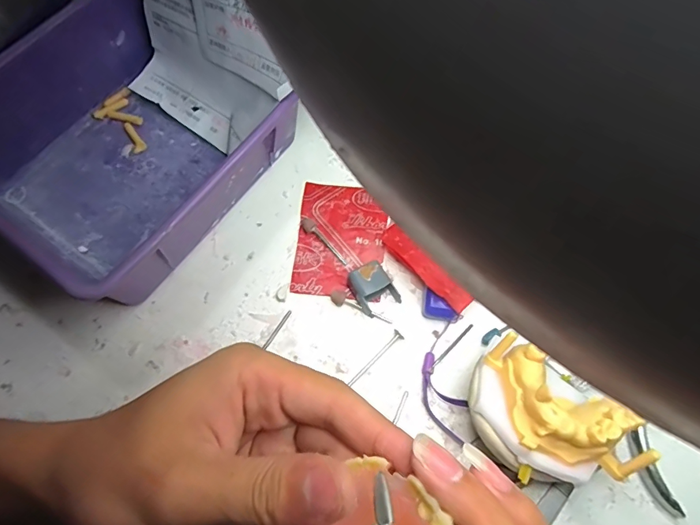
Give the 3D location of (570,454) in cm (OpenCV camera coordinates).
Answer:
(10.3, 9.0, 21.0)

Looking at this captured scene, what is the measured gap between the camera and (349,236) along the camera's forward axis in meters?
0.30

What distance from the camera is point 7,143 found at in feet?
0.93

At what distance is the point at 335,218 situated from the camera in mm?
306

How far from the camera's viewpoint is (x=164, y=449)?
13.8cm

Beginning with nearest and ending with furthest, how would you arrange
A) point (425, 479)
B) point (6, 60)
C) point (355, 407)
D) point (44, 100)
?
point (425, 479)
point (355, 407)
point (6, 60)
point (44, 100)

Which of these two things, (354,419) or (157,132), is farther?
(157,132)

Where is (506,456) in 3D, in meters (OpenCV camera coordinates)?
(0.075, 0.094, 0.214)

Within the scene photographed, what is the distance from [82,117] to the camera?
317 mm

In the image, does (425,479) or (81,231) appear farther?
(81,231)

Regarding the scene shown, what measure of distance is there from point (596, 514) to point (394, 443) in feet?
0.57

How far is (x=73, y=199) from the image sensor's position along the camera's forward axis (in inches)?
11.71

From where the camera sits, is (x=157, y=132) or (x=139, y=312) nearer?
(x=139, y=312)

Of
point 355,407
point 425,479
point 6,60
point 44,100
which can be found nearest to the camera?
point 425,479

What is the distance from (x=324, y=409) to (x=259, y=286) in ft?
0.47

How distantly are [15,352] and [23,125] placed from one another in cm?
15.0

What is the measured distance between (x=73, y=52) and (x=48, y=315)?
0.18 meters

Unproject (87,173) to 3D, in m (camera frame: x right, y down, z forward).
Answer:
(-0.186, -0.063, 0.305)

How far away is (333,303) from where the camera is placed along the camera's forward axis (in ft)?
0.93

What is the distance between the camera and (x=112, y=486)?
0.14 meters

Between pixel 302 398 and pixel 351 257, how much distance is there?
0.15 metres

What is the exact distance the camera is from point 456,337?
277mm

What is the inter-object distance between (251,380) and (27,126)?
0.859 ft
